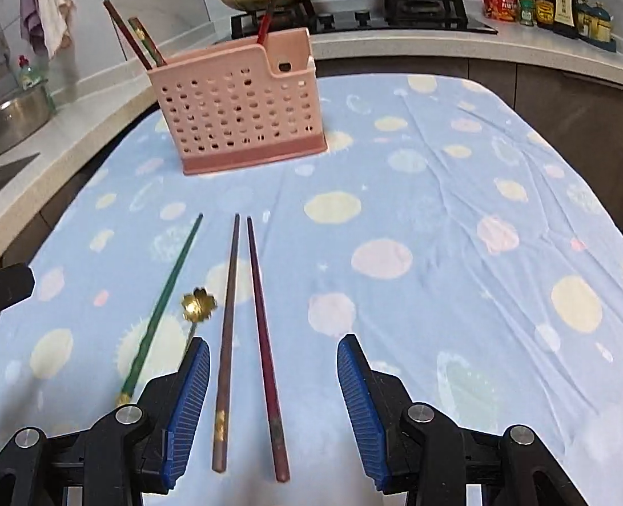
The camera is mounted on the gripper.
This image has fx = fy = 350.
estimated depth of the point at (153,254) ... 0.318 m
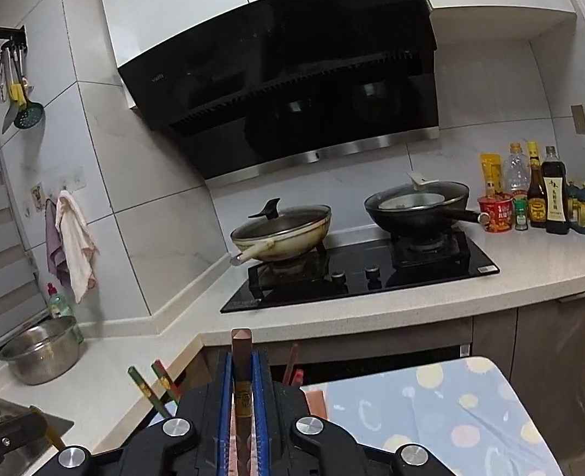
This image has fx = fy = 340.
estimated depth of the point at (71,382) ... 0.657 m
